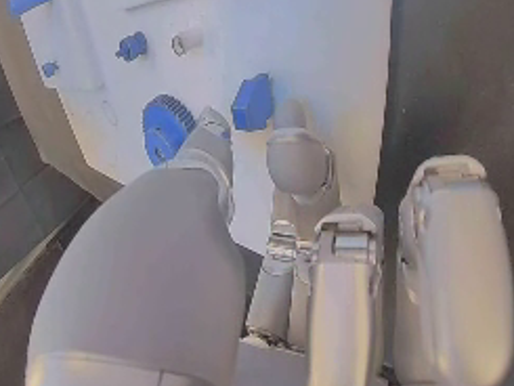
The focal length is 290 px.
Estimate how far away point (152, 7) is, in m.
0.160
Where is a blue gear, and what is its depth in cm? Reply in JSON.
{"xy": [168, 120], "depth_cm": 18.5}
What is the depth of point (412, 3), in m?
0.088
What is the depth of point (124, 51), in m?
0.172
